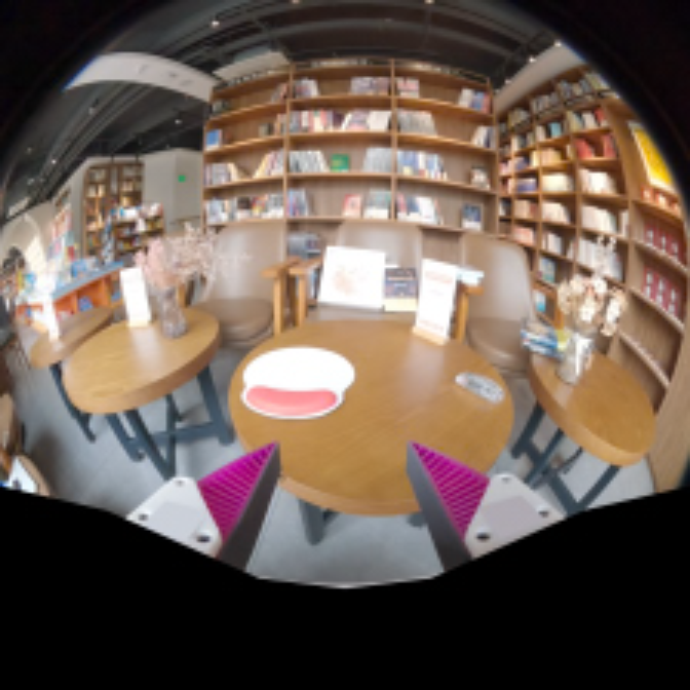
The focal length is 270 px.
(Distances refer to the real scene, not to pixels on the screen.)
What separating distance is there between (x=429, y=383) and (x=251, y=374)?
15.23 inches

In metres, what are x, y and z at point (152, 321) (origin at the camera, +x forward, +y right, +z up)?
(0.802, -0.709, 0.081)

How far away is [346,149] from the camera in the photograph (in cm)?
195.5

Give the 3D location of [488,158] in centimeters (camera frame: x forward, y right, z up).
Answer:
(167.6, 125.6, 162.8)

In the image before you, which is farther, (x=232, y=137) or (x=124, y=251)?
(x=124, y=251)

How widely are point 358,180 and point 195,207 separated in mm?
5141

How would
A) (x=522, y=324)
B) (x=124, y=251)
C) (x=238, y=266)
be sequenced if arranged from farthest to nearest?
(x=124, y=251)
(x=238, y=266)
(x=522, y=324)

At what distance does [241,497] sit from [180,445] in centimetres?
115.8

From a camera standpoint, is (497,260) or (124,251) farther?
(124,251)

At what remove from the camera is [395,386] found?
54.7cm

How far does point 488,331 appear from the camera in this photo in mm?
1079

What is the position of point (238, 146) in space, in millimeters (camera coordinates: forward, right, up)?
(1751, -942, 1747)

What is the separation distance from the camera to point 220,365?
1.605 meters

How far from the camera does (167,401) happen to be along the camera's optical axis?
102.0 centimetres

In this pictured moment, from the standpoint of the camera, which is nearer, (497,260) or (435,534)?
(435,534)

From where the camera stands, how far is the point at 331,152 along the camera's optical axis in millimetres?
1982

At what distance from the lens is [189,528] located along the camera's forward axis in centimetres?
6.2

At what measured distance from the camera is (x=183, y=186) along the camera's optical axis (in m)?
4.614

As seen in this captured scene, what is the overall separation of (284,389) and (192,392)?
3.533 ft

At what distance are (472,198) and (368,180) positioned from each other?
966 millimetres

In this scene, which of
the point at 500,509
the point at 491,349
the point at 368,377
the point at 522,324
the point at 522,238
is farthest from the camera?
the point at 522,238

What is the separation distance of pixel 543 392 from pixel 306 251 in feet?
6.801

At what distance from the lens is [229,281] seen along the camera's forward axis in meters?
1.372
